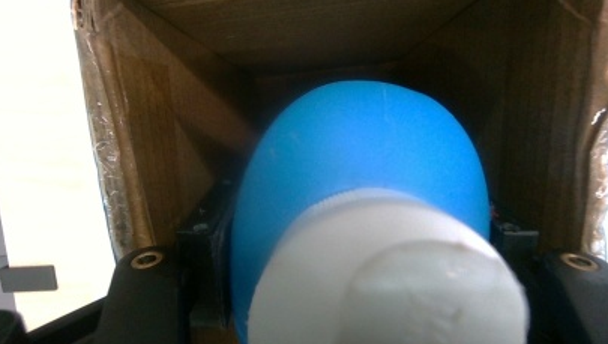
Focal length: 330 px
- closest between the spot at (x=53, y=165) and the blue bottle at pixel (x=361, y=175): the blue bottle at pixel (x=361, y=175)
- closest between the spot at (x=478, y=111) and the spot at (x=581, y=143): the spot at (x=581, y=143)
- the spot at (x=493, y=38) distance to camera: 8.1 cm
